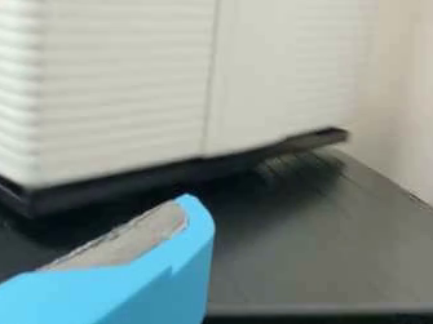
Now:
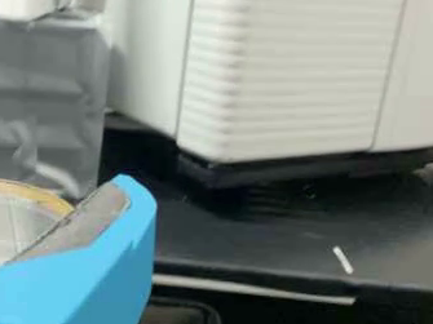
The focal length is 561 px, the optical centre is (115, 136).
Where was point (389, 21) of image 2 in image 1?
[206, 20]
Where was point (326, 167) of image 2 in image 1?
[157, 177]
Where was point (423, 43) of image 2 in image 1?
[243, 41]
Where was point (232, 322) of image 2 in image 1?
out of view
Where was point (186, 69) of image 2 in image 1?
out of view
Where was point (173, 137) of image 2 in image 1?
out of view
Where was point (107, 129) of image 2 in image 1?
out of view
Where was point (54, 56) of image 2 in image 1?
out of view
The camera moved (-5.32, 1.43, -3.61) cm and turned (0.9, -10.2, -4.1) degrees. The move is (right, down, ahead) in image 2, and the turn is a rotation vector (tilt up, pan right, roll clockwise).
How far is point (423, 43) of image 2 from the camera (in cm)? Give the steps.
In image 1: (243, 41)
Lens distortion: too large to triangulate
Depth ≈ 36.2 cm
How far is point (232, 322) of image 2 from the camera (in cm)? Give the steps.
In image 1: out of view, so can't triangulate
Depth ≈ 29.4 cm
